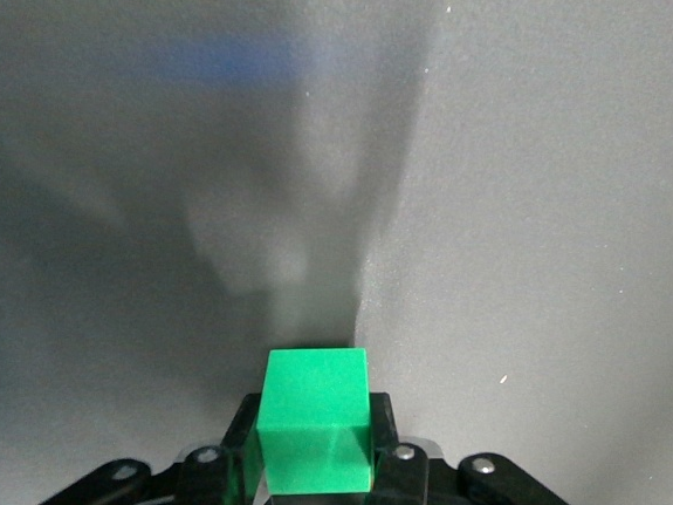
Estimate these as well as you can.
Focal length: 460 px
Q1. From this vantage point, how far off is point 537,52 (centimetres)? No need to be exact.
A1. Looks like 13 cm.

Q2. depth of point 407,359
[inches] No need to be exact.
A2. It's roughly 8 in from the lens.

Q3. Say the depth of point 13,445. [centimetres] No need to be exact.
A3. That's 18 cm.

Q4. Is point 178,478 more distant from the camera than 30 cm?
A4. No

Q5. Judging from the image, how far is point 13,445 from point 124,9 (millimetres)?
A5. Best guess: 175 mm.

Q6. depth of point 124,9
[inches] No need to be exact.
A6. I'd say 4 in.

